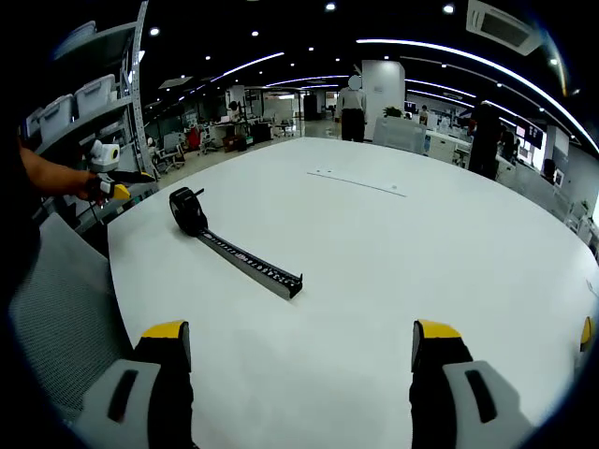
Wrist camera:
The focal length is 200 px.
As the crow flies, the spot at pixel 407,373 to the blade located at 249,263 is 23.8 centimeters.
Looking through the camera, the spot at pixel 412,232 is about 32.0 centimeters away.
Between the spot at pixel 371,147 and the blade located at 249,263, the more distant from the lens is the spot at pixel 371,147.
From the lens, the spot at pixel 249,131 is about 441.2 centimeters away.
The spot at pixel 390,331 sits 17.9 centimeters from the camera.
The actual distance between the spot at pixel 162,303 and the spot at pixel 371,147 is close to 104.4 centimeters.
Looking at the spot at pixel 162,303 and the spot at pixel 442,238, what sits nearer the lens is the spot at pixel 162,303.
